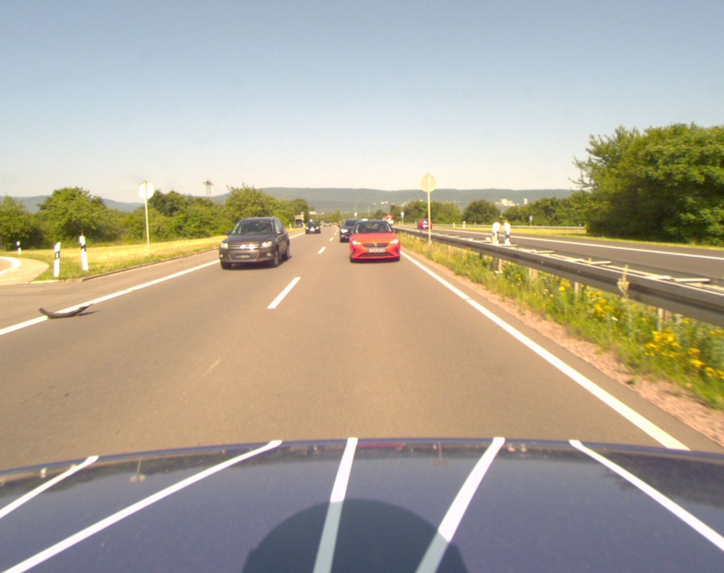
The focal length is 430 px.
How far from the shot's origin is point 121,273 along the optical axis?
564 inches

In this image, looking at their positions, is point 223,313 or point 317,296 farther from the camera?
point 317,296

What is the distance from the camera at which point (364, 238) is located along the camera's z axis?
1633 cm

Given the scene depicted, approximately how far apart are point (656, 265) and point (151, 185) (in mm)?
19568

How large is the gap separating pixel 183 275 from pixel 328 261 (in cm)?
521

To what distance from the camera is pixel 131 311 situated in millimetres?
8441

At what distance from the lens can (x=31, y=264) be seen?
873 inches

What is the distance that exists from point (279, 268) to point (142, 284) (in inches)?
168

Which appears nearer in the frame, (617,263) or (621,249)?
(617,263)

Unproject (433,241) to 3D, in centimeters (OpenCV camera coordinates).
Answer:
(301, -197, 1864)

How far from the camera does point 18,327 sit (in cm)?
746

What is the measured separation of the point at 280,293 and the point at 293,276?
8.79 ft

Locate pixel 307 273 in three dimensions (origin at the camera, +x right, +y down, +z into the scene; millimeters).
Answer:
(-1736, -453, 13406)

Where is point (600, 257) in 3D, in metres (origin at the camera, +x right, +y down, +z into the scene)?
(9.67, -1.24, 17.88)

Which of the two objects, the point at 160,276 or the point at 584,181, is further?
the point at 584,181

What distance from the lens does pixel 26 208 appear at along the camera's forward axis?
45466 mm

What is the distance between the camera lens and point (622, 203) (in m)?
31.3

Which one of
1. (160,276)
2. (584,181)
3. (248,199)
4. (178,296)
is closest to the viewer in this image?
(178,296)

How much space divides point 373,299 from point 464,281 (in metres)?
3.14

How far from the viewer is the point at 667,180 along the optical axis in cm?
2345

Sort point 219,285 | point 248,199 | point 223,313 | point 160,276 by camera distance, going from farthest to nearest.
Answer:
1. point 248,199
2. point 160,276
3. point 219,285
4. point 223,313

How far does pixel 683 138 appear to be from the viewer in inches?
1016

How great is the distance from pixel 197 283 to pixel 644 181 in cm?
2915
